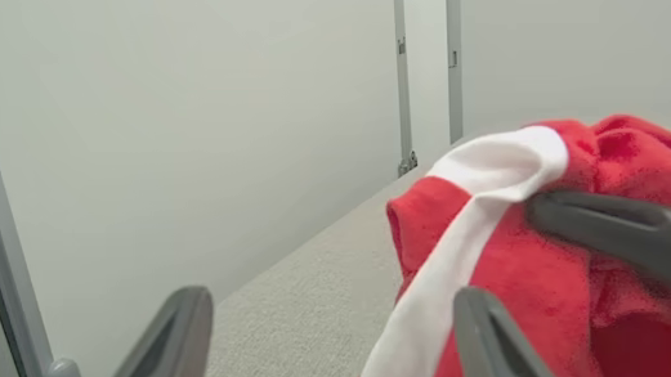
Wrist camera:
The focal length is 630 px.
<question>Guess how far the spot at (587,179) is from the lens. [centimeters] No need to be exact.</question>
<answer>15 cm</answer>
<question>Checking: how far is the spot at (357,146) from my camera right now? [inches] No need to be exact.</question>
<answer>53 in</answer>
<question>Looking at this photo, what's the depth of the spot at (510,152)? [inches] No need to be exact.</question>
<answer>6 in</answer>
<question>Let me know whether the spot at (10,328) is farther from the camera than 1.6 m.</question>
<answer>nope</answer>
